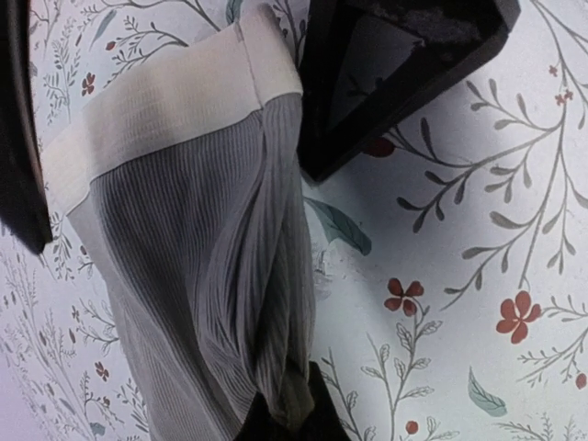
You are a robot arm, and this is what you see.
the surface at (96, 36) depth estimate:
15.7cm
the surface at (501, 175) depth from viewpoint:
9.0cm
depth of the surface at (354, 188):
10.9cm
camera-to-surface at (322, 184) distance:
11.3cm
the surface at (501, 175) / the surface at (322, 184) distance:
6.4cm
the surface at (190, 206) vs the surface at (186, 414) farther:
the surface at (186, 414)
